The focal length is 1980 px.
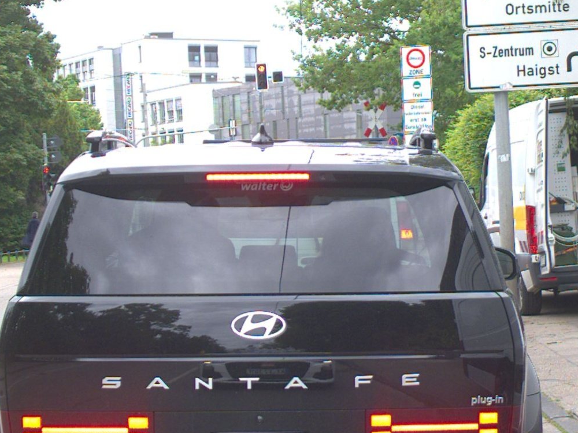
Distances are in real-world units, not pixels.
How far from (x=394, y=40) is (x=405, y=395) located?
57.7m

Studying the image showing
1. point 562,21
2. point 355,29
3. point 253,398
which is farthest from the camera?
point 355,29

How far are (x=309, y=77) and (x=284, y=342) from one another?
189 ft

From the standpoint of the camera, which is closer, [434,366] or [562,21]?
[434,366]

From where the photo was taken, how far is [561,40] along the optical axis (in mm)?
22801

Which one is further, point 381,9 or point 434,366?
point 381,9

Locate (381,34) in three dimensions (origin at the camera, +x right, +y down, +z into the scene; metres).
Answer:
(2.90, -5.70, 62.32)

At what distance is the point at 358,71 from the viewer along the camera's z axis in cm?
6446

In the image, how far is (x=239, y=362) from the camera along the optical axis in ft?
19.4

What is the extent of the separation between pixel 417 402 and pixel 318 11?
56975 millimetres

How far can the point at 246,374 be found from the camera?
598 centimetres

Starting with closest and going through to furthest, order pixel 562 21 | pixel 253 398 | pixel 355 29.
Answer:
pixel 253 398
pixel 562 21
pixel 355 29

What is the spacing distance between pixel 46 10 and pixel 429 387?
55.8 m

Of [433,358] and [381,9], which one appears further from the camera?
[381,9]

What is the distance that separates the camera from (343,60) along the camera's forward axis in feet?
214

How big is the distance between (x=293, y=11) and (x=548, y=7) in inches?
1584

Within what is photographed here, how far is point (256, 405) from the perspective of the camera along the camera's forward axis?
19.5 ft

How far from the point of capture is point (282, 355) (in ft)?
19.5

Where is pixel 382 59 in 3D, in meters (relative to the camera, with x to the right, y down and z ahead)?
(3.16, -5.30, 67.27)

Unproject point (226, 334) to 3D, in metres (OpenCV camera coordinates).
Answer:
(-0.19, 0.35, 5.99)

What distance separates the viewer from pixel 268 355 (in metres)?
5.97

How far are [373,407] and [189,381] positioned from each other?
56 cm

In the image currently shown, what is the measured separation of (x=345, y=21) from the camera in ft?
206
